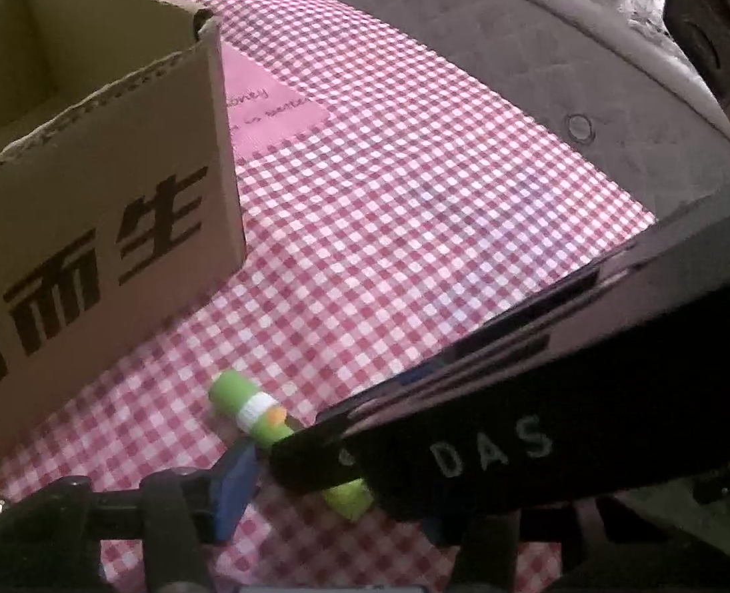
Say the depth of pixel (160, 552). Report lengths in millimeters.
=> 68
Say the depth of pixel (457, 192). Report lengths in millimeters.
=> 235
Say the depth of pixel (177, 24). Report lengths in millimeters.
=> 116
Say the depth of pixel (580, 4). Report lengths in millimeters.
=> 405
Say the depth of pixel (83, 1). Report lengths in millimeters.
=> 150
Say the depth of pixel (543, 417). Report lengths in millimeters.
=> 65
